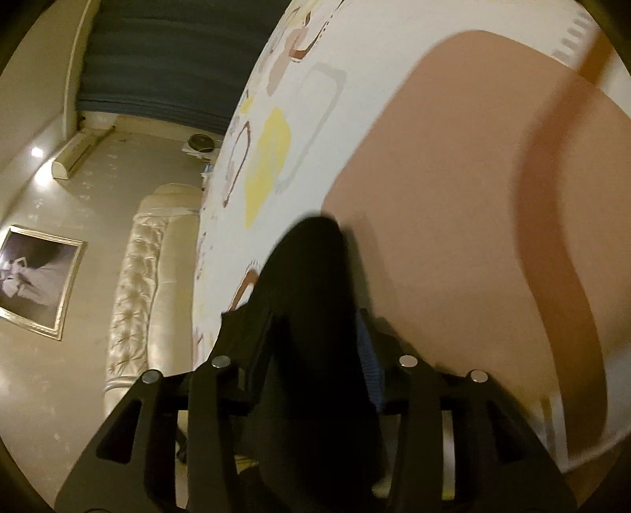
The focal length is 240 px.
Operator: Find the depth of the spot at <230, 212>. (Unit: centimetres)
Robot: Somewhere near 55.3 centimetres.
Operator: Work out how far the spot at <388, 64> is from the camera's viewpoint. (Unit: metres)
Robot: It's roughly 0.130 metres from the lens.
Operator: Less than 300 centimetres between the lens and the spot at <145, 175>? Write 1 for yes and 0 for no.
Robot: 1
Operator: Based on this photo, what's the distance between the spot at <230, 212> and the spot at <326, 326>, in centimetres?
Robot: Straight line: 50.1 centimetres.
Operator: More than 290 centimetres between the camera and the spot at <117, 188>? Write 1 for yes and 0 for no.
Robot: 0
